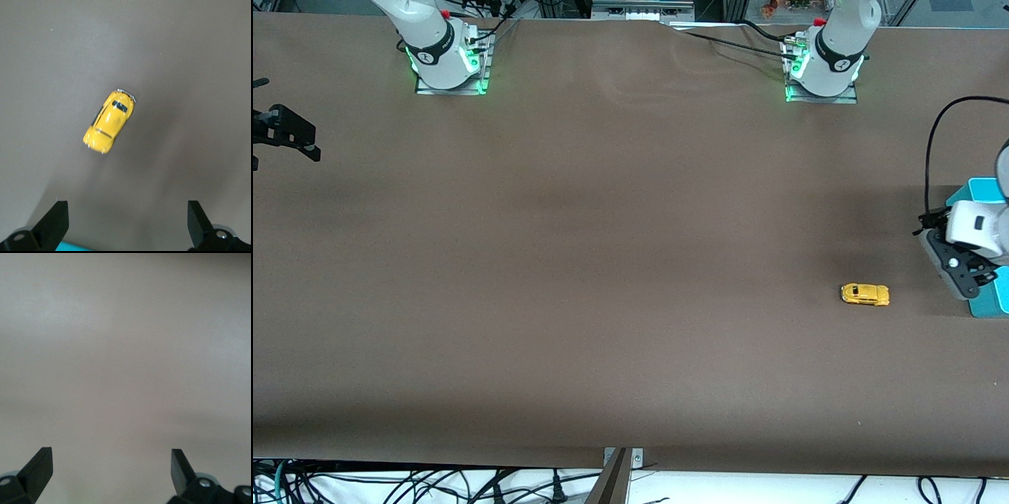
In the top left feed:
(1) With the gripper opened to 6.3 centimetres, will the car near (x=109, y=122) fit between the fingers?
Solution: yes
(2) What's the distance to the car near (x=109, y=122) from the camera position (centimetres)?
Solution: 31.8 centimetres
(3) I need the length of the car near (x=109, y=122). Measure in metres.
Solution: 0.107 metres
